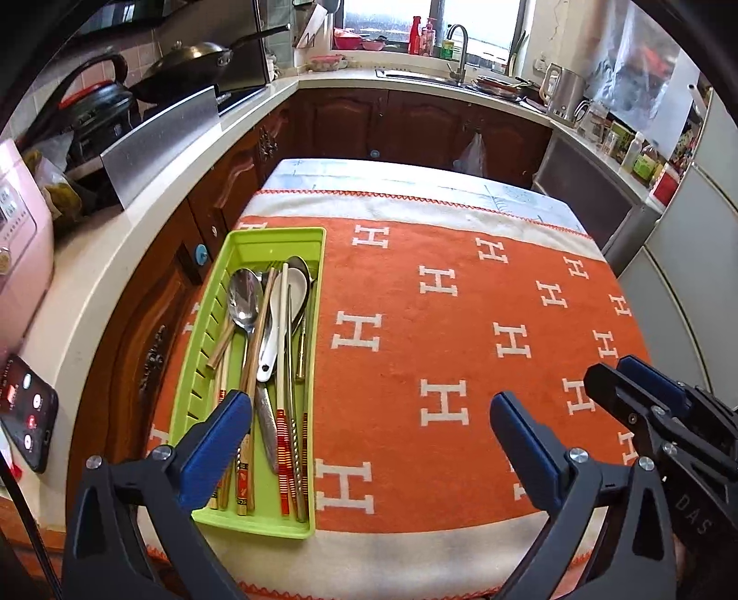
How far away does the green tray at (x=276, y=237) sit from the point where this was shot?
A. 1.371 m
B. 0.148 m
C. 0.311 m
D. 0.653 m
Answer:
C.
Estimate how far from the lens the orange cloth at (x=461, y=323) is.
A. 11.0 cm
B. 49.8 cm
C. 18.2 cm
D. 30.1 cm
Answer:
D.
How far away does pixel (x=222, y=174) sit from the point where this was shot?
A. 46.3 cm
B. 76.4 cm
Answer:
A.
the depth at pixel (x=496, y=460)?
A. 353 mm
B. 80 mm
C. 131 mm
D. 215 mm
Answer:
D.
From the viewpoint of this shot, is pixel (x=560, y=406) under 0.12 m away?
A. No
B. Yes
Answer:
A.
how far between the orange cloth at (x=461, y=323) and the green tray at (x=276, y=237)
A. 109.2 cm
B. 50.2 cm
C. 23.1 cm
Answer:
C.
